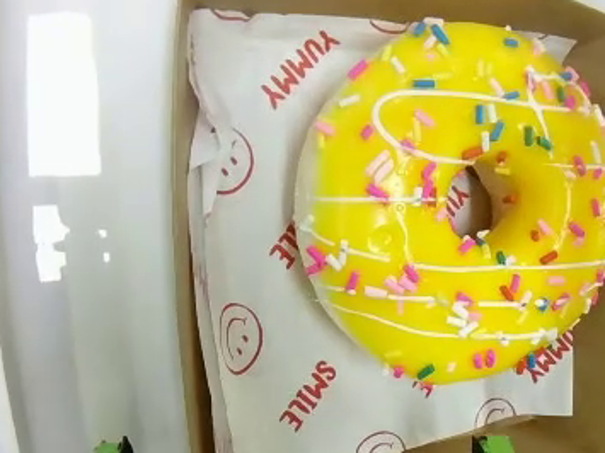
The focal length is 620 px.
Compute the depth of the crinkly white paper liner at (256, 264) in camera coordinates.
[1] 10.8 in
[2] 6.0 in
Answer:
2
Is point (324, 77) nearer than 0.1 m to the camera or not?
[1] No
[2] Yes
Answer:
1
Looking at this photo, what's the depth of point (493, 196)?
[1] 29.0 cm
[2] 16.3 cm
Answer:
2
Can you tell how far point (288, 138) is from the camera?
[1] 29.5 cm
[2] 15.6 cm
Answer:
2
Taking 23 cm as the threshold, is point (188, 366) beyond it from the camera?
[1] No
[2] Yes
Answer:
1
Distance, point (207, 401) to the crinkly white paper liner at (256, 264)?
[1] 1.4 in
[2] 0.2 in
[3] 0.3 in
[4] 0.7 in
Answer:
1
